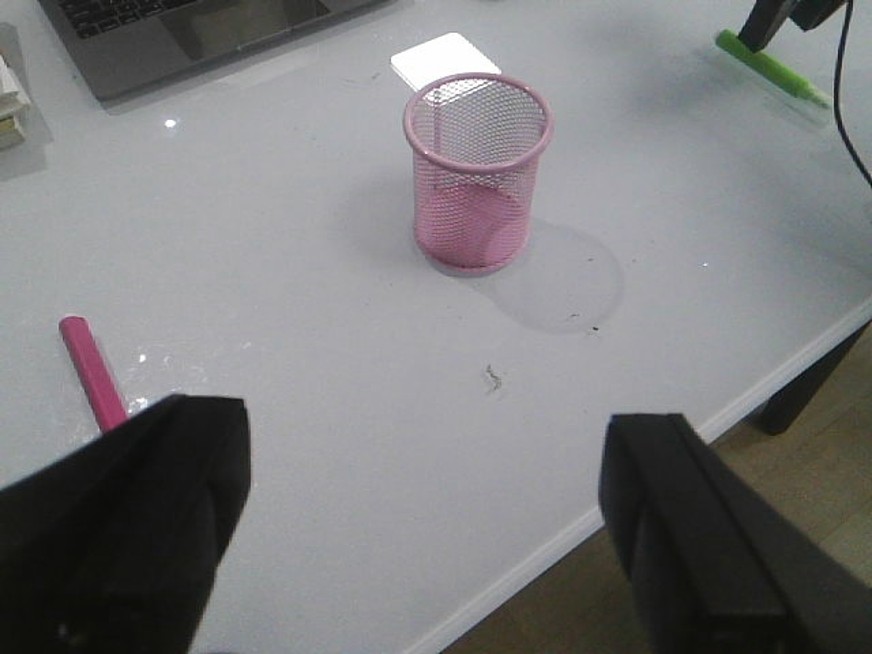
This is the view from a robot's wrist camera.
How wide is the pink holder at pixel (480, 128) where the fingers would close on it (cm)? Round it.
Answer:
7 cm.
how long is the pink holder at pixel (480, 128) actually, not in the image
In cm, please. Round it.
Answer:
13 cm.
